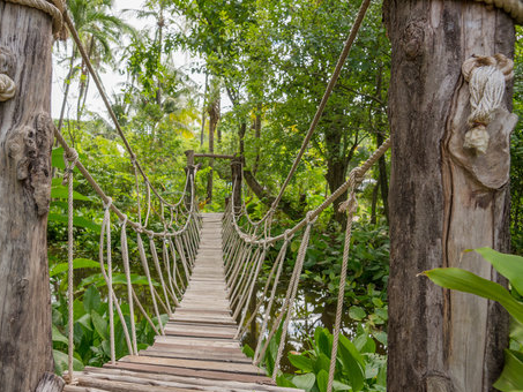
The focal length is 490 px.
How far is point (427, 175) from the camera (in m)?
1.465
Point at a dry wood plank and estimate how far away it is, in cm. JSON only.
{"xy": [188, 381], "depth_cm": 220.0}
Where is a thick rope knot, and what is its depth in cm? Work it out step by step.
Position in the image: (484, 95)
Edges: (475, 150), (492, 57)
Size in pixels = sqrt((492 - 475)**2 + (150 - 57)**2) = 95 px
True size ~ 27.0 cm
Distance = focal length * true size / size in pixels = 490 * 27.0 / 95 = 139.3 cm
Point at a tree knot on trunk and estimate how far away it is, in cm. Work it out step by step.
Position in the image: (32, 158)
Edges: (29, 120), (38, 215)
Size in pixels = sqrt((38 - 29)**2 + (215 - 120)**2) = 95 px
True size ~ 32.1 cm
Distance = focal length * true size / size in pixels = 490 * 32.1 / 95 = 165.6 cm
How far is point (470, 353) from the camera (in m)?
1.396
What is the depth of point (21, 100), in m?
1.660
